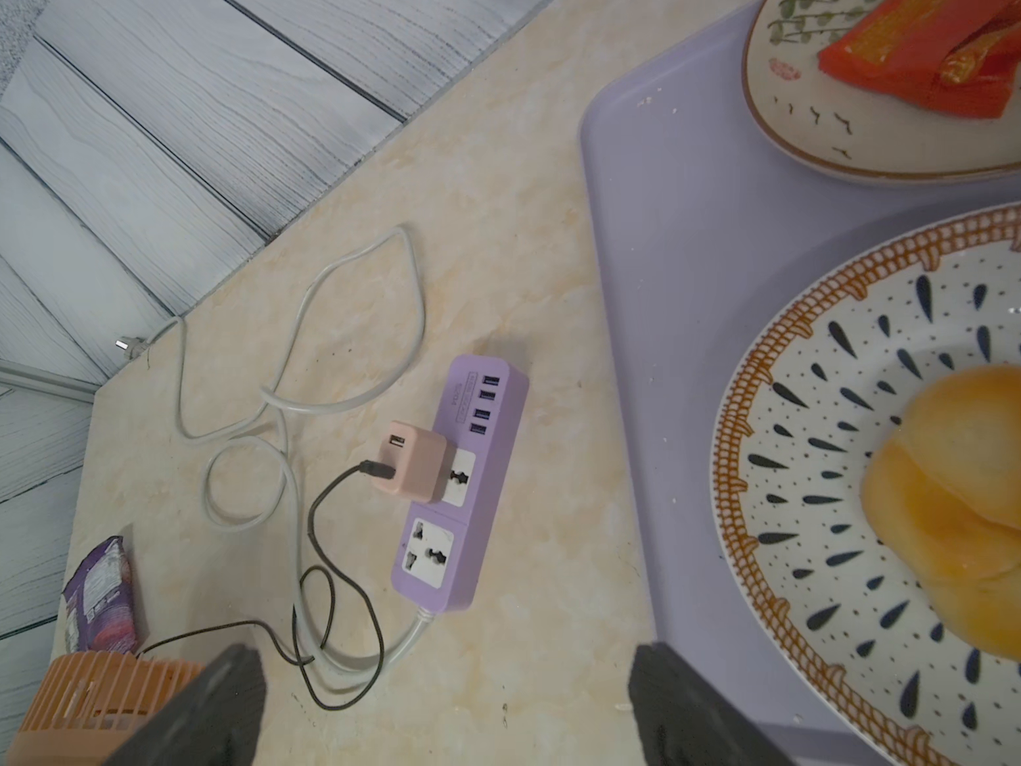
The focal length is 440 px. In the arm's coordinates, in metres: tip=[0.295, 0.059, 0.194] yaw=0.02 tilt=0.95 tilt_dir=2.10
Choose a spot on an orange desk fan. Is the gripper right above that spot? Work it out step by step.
Orange desk fan: at (96, 701)
Going straight down, the gripper lands at: (640, 590)
Offset right in the picture ~ -0.342 m
Offset up in the picture ~ -0.078 m
Picture right, in the arm's axes = (cos(yaw), sin(yaw)) = (cos(0.02), sin(0.02)) = (1.000, 0.020)
Picture up, in the arm's axes = (-sin(yaw), cos(yaw)) = (-0.020, 1.000)
Move = offset right * picture right + offset up * picture up = -0.342 * (1.000, 0.020) + (-0.078) * (-0.020, 1.000) = (-0.340, -0.085) m
New position = tip + move = (0.295, 0.059) + (-0.340, -0.085) = (-0.045, -0.026) m
Distance to move = sqrt((-0.340)**2 + (-0.085)**2) = 0.350 m
Lined up (within 0.02 m)? 0.350 >= 0.02, so no
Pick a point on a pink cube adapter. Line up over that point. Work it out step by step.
Pink cube adapter: at (411, 461)
Going straight down, the gripper lands at: (640, 590)
Offset right in the picture ~ -0.117 m
Offset up in the picture ~ 0.067 m
Picture right, in the arm's axes = (cos(yaw), sin(yaw)) = (cos(0.02), sin(0.02)) = (1.000, 0.020)
Picture up, in the arm's axes = (-sin(yaw), cos(yaw)) = (-0.020, 1.000)
Move = offset right * picture right + offset up * picture up = -0.117 * (1.000, 0.020) + 0.067 * (-0.020, 1.000) = (-0.118, 0.065) m
New position = tip + move = (0.295, 0.059) + (-0.118, 0.065) = (0.177, 0.124) m
Distance to move = sqrt((-0.118)**2 + 0.065**2) = 0.135 m
Already lined up (within 0.02 m)? 0.135 >= 0.02, so no
